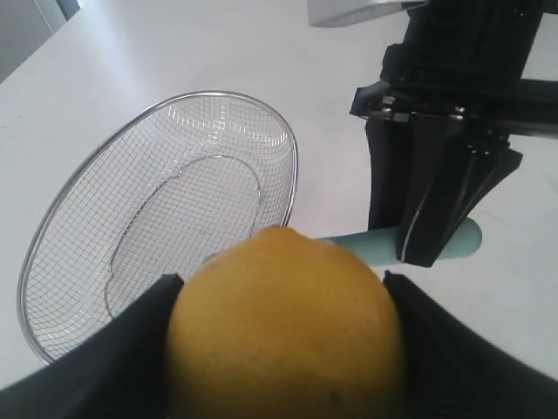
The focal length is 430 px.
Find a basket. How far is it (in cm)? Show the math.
Location: (53, 236)
Edge pixels: (18, 283), (287, 124)
Apparent size = √((287 − 18)² + (283 − 124)²) = 312 px
Real size ≈ 27.6 cm
Depth = focal length × real size ÷ apparent size = 430 × 27.6 ÷ 312 = 38.0 cm
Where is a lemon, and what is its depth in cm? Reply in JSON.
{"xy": [283, 328], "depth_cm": 8.2}
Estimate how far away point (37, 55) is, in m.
0.637
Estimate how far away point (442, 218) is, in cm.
18.8
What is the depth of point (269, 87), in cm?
56.3
